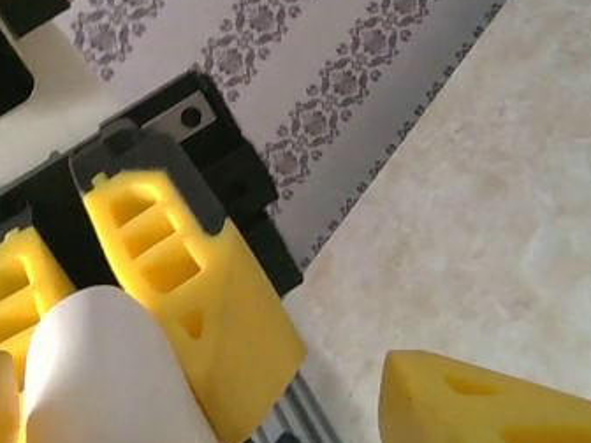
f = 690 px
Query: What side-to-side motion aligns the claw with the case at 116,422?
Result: left by 1.1 cm
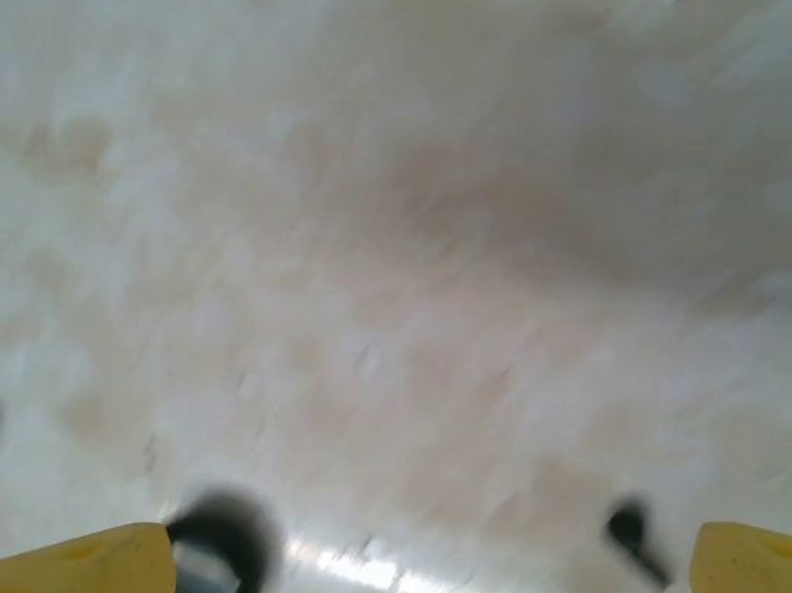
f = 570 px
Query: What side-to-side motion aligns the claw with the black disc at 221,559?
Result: left by 8.4 cm
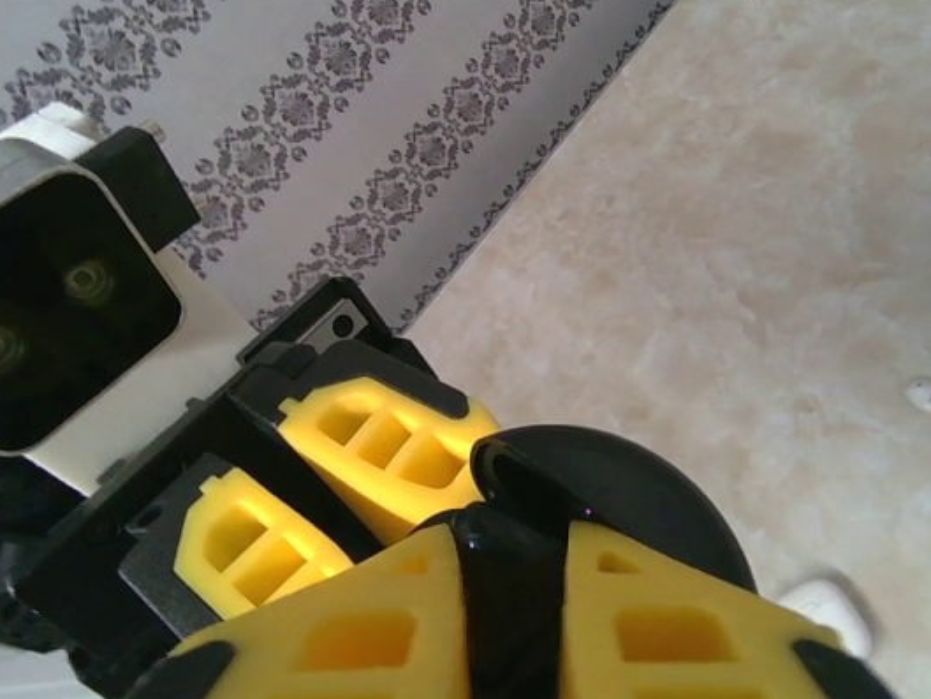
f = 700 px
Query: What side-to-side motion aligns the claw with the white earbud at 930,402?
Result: right by 24.3 cm
